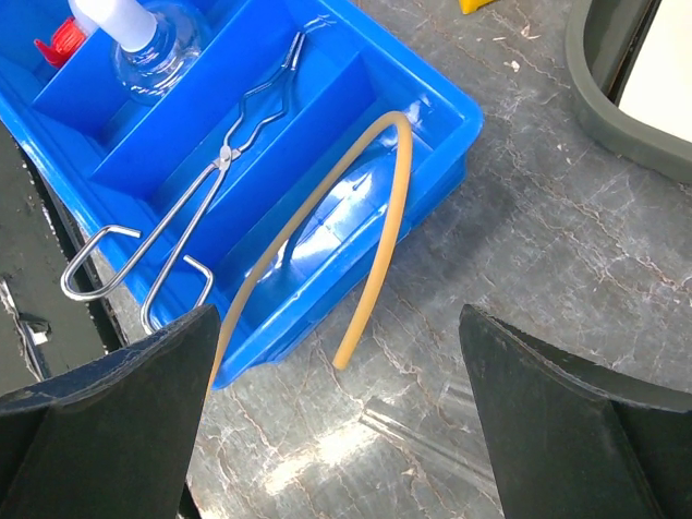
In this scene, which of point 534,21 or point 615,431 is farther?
point 534,21

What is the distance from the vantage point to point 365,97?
287 mm

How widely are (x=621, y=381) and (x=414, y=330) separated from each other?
0.201 metres

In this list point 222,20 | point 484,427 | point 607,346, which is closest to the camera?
point 484,427

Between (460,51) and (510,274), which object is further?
(460,51)

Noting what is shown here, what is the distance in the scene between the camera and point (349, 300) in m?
0.295

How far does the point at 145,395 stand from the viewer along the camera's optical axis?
0.312 ft

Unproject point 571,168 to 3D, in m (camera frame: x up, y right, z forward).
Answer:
(0.058, 0.144, 0.271)

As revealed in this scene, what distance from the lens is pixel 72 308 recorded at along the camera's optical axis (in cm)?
34.7

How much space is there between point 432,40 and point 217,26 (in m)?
0.172

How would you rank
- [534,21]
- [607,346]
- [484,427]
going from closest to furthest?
[484,427] < [607,346] < [534,21]

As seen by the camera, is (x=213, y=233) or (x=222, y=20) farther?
(x=222, y=20)

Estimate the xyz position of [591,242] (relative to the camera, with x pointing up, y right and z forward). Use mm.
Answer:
(10, 152, 263)

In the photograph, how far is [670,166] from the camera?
0.222 meters

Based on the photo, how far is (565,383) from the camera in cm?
8.2

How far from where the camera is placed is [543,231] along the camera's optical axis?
27.1cm

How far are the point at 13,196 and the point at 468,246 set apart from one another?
392 mm

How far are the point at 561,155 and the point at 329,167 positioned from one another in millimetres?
153

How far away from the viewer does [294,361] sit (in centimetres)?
29.8

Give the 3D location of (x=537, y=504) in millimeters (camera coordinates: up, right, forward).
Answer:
(-53, 42, 92)

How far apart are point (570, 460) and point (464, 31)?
299 millimetres

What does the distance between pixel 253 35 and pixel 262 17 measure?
1.2 cm

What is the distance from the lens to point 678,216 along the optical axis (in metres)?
0.254
